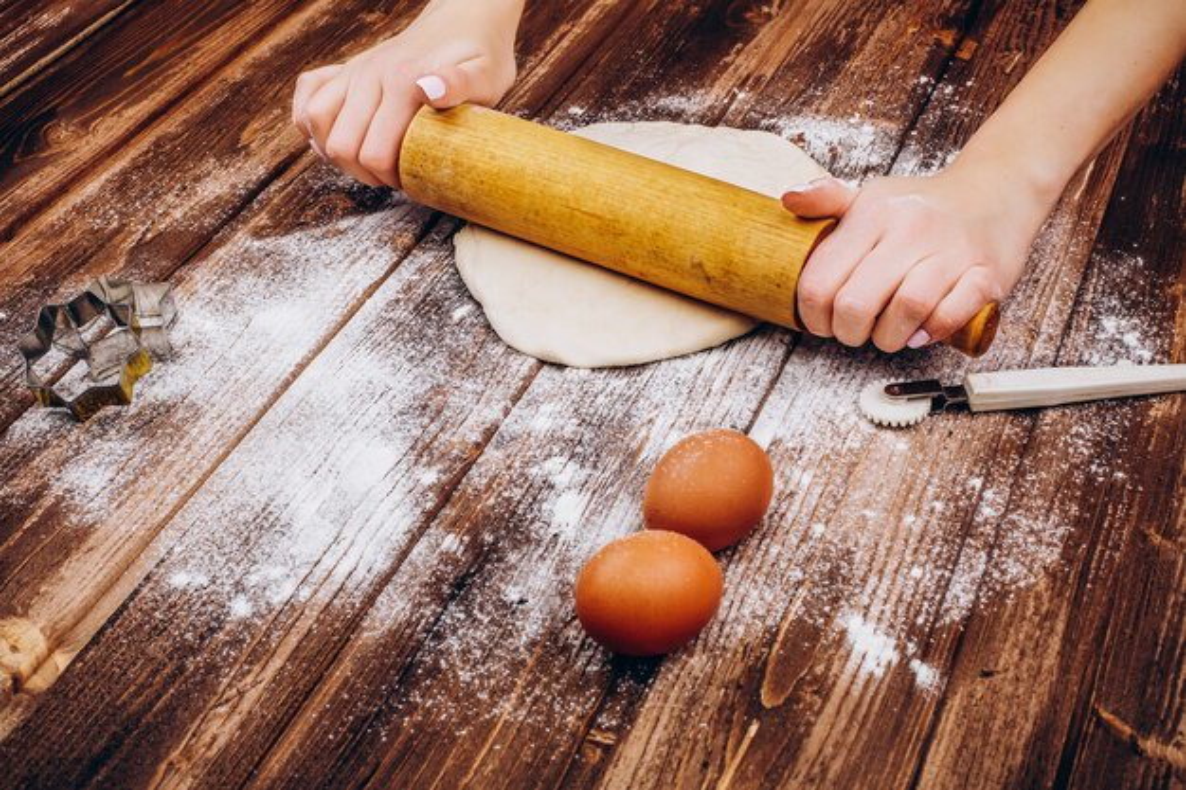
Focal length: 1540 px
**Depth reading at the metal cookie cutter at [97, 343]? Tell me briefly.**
Close to 70.8 centimeters.

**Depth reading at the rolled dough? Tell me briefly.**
Close to 72.2 centimeters.

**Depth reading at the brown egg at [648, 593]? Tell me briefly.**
Close to 56.9 centimeters.

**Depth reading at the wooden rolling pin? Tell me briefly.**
Close to 69.8 centimeters.

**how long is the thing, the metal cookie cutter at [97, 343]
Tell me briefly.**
Best guess, 7.9 centimeters.

